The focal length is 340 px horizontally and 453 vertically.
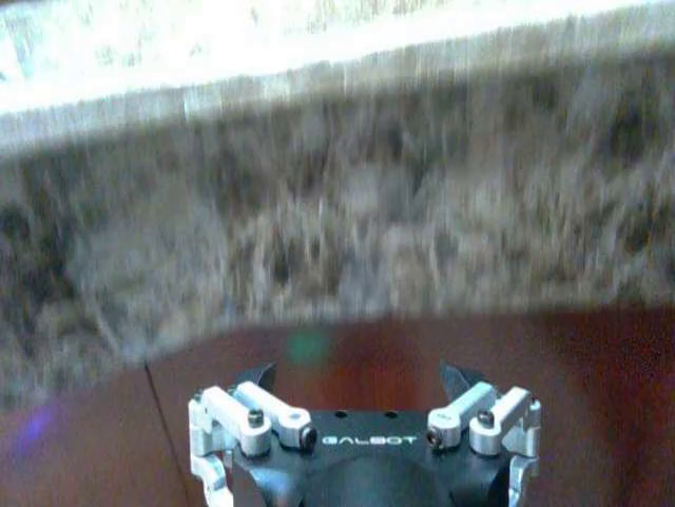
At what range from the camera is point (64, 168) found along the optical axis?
32.4 cm
